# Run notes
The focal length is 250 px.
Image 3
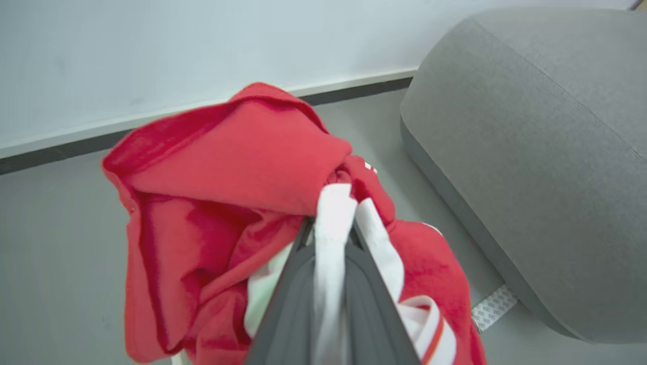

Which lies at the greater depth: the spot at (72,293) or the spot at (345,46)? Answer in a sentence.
Depth comparison of the spot at (72,293) and the spot at (345,46): the farther is the spot at (345,46).
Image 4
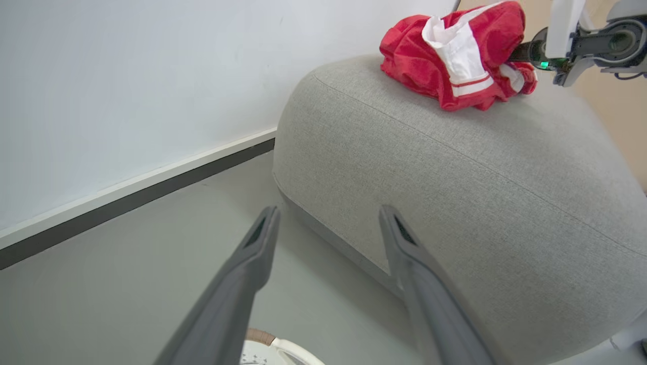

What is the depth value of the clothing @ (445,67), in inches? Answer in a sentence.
The distance between the camera and the clothing @ (445,67) comes out to 12.0 inches.
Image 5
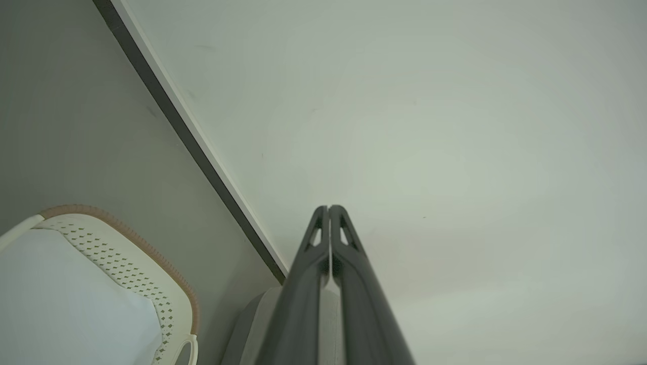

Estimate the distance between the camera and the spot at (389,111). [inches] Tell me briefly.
The depth of the spot at (389,111) is 23.5 inches.
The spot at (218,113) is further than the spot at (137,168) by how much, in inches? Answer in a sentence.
The spot at (218,113) is more remote from the camera than the spot at (137,168) by 3.4 inches.
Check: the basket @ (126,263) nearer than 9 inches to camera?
No
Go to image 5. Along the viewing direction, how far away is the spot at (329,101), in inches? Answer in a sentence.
From the look of it, the spot at (329,101) is 23.4 inches from the camera.
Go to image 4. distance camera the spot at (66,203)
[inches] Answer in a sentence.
The spot at (66,203) has a depth from the camera of 16.1 inches.
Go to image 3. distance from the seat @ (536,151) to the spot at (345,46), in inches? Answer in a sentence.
The distance of the seat @ (536,151) from the spot at (345,46) is about 18.7 inches.
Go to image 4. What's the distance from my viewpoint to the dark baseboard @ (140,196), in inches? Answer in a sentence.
In camera coordinates, the dark baseboard @ (140,196) has a depth of 20.0 inches.
